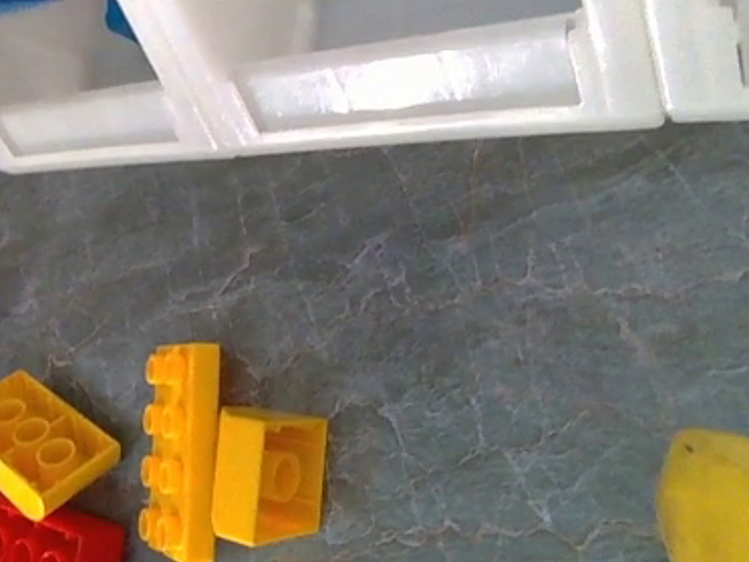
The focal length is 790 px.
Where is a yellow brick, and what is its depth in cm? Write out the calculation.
Location: (268, 480)
Edges: (264, 545), (275, 413)
Apparent size = sqrt((275 - 264)^2 + (545 - 413)^2) = 132 px
Physical size ≈ 3.4 cm
Distance = focal length * physical size / apparent size = 790 * 3.4 / 132 = 20.3 cm
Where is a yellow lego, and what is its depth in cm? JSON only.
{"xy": [41, 452], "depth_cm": 27.0}
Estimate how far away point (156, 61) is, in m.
0.228
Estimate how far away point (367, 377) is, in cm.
22.8
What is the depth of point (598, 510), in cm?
18.4
